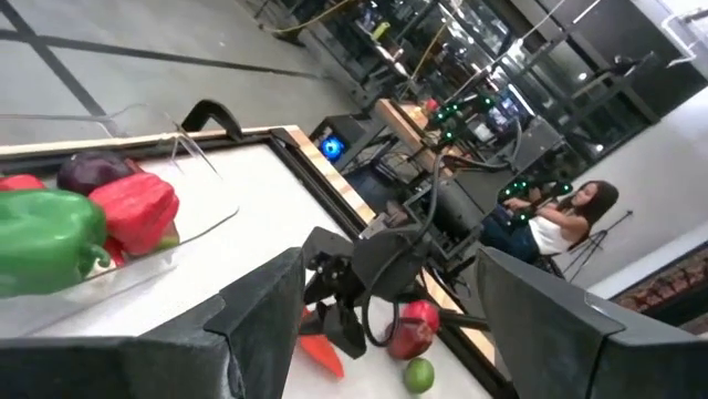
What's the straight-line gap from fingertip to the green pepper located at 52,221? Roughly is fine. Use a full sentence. The distance from the fingertips to the green pepper located at 52,221 is 10 inches.
